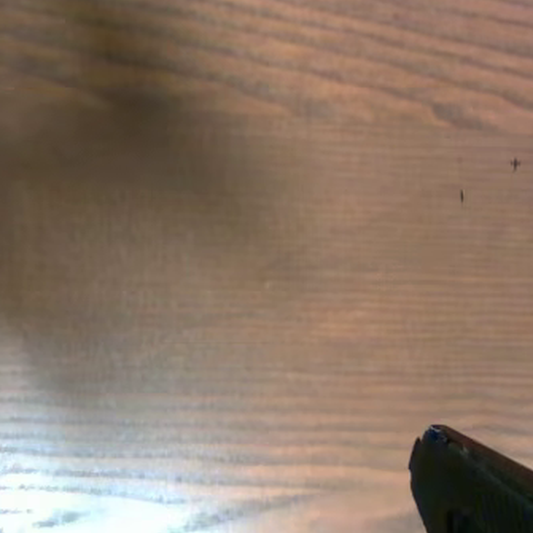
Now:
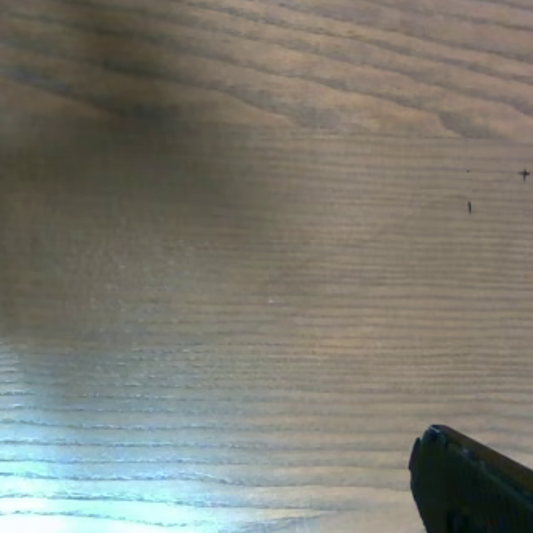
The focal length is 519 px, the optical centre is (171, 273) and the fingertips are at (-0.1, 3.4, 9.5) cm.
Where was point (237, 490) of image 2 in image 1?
[235, 468]
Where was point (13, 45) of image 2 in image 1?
[19, 37]
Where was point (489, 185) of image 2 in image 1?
[480, 174]
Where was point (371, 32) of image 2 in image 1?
[365, 25]
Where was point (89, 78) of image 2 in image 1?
[92, 69]
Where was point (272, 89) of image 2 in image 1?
[269, 81]
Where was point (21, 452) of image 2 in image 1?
[26, 429]
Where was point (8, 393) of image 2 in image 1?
[14, 373]
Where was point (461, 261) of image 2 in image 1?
[453, 248]
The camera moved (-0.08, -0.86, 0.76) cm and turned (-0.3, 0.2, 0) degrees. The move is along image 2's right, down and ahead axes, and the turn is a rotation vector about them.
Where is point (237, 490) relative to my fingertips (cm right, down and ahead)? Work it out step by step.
Same point in image 1: (235, 468)
Lens distortion: small
Without the rotation = (235, 468) rotated by (0.3, -0.2, 0) degrees = (233, 465)
Parallax in y = 465 - 490 = -25 px
Pixels from centre = 465 - 273 = 192 px
Depth = (focal length * move down - pixels from centre * move ahead) / parallax = (519 * (-0.86) - 192 * 0.76) / (-25) = (-446.34 - 145.92) / (-25) = -592.26 / (-25) = 23.7 cm
Right of the camera = (x - centre x) * depth / focal length = (237 - 171) * 23.7 / 519 = 3.0 cm
Down from the camera = (y - centre y) * depth / focal length = (490 - 273) * 23.7 / 519 = 9.9 cm
From the fingertips = (right, down, depth) - fingertips = (3.0, 9.9, 23.7) - (-0.1, 3.4, 9.5) = (3.1, 6.5, 14.2) cm
Between the fingers? no
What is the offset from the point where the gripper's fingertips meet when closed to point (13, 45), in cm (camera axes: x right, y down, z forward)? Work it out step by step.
Same point in image 1: (19, 37)
Lens distortion: small
Without the rotation = (19, 37) rotated by (0.3, -0.2, 0) degrees = (17, 33)
Parallax in y = 33 - 45 = -12 px
Pixels from centre = 33 - 273 = -240 px
Depth = (focal length * move down - pixels from centre * move ahead) / parallax = (519 * (-0.86) - (-240) * 0.76) / (-12) = (-446.34 - (-182.4)) / (-12) = -263.94 / (-12) = 22.0 cm
Right of the camera: about -6.8 cm
Down from the camera: about -9.8 cm
From the fingertips = (right, down, depth) - fingertips = (-6.8, -9.8, 22.0) - (-0.1, 3.4, 9.5) = (-6.7, -13.2, 12.5) cm
Between the fingers? no
